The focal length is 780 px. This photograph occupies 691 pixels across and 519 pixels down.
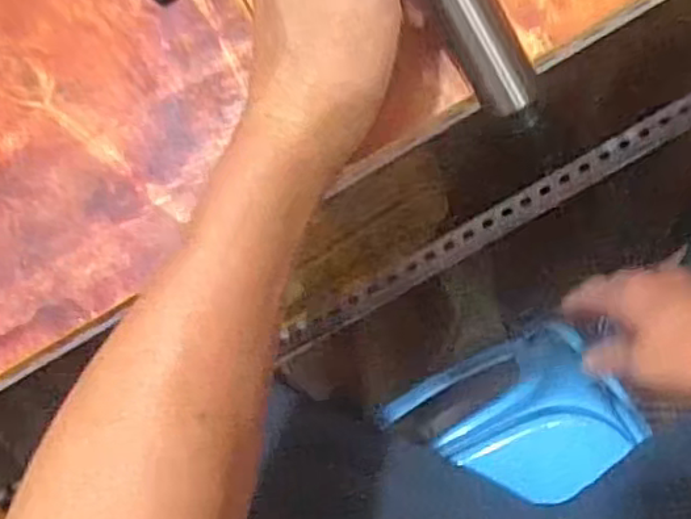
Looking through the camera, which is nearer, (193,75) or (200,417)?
(200,417)

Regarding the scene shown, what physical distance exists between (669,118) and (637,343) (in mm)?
493

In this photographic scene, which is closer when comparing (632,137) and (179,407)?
(179,407)

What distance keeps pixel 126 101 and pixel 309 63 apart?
4.64 inches

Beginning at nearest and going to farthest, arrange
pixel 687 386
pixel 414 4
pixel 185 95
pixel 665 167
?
pixel 414 4 < pixel 185 95 < pixel 687 386 < pixel 665 167

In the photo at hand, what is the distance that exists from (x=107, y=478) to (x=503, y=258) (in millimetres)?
755

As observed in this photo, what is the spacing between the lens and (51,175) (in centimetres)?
37.0

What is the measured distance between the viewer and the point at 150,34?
37.0 centimetres

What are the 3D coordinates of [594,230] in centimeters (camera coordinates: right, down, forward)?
(29.0, -3.3, 89.8)

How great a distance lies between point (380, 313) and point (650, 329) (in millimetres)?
561

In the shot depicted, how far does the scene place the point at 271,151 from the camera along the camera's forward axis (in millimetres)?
290

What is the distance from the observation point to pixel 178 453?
25.9 centimetres

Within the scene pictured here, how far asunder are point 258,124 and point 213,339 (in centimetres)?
8.1

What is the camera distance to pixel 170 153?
364 millimetres

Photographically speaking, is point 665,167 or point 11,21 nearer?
point 11,21

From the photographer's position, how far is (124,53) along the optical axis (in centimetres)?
37.1

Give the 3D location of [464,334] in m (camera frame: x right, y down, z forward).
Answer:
(0.151, 0.095, 0.975)

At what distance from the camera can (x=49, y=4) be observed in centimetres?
38.0

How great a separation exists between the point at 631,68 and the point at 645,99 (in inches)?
1.68

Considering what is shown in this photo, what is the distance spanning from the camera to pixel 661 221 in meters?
0.969

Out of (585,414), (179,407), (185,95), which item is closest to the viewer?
(179,407)

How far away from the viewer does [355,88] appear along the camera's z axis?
0.952ft

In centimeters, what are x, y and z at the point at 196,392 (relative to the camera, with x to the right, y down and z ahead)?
(-5.1, 4.6, 26.7)
